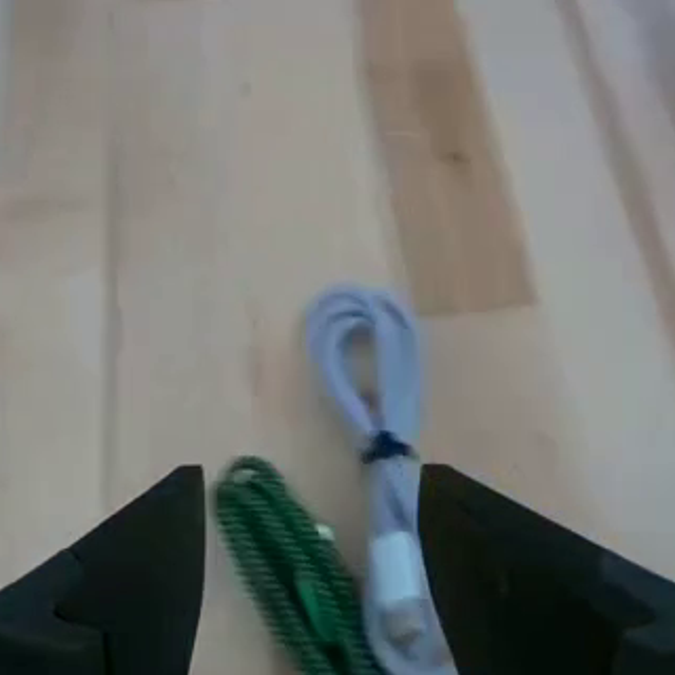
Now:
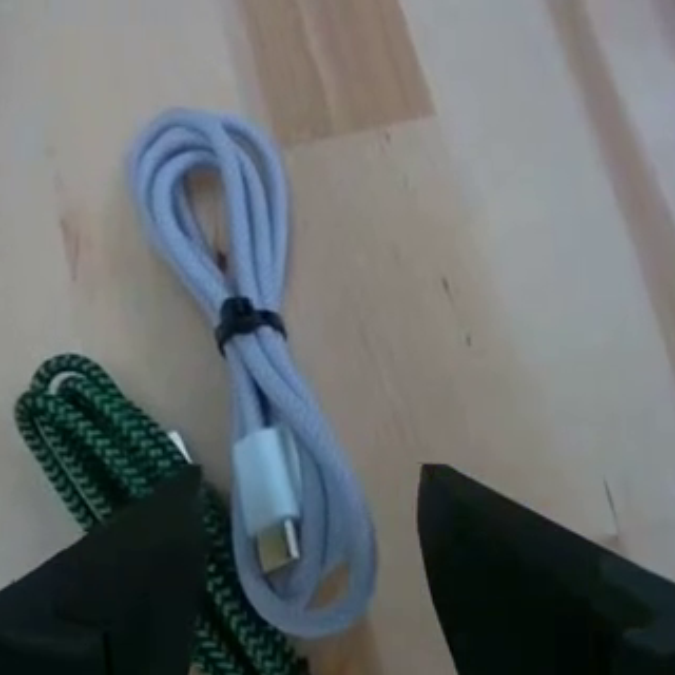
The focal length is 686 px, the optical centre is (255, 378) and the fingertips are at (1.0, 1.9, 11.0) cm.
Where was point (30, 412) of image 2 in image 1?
[221, 496]
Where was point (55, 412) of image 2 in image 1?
[241, 498]
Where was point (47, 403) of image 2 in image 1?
[235, 491]
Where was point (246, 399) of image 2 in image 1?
[383, 506]
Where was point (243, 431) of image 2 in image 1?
[380, 530]
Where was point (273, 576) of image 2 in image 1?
[398, 642]
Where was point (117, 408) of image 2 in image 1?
[284, 501]
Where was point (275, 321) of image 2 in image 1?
[409, 451]
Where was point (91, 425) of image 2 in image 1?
[266, 510]
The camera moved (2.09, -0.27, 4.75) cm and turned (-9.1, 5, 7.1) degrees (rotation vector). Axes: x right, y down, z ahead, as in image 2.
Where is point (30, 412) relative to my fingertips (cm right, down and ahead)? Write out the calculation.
Same point in image 1: (221, 496)
Lens distortion: small
Corrected for the turn = (221, 496) rotated by (9.1, -5, -7.1) degrees = (170, 394)
Shift in x = 170 - 30 = 140 px
Pixels from centre = 170 - 255 = -85 px
Depth = (focal length * move right - pixels from centre * move ahead) / shift = (686 * 2.09 - (-85) * 4.75) / 140 = (1433.74 - (-403.75)) / 140 = 1837.49 / 140 = 13.1 cm
Right of the camera = (x - centre x) * depth / focal length = (30 - 255) * 13.1 / 686 = -4.3 cm
Down from the camera = (y - centre y) * depth / focal length = (412 - 378) * 13.1 / 686 = 0.6 cm
From the fingertips = (right, down, depth) - fingertips = (-4.3, 0.6, 13.1) - (1.0, 1.9, 11.0) = (-5.3, -1.3, 2.1) cm
Between the fingers? no
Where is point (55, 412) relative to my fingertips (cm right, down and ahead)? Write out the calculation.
Same point in image 1: (241, 498)
Lens distortion: small
Corrected for the turn = (241, 498) rotated by (9.1, -5, -7.1) degrees = (190, 393)
Shift in x = 190 - 55 = 135 px
Pixels from centre = 190 - 255 = -65 px
Depth = (focal length * move right - pixels from centre * move ahead) / shift = (686 * 2.09 - (-65) * 4.75) / 135 = (1433.74 - (-308.75)) / 135 = 1742.49 / 135 = 12.9 cm
Right of the camera = (x - centre x) * depth / focal length = (55 - 255) * 12.9 / 686 = -3.8 cm
Down from the camera = (y - centre y) * depth / focal length = (412 - 378) * 12.9 / 686 = 0.6 cm
From the fingertips = (right, down, depth) - fingertips = (-3.8, 0.6, 12.9) - (1.0, 1.9, 11.0) = (-4.8, -1.3, 1.9) cm
Between the fingers? no
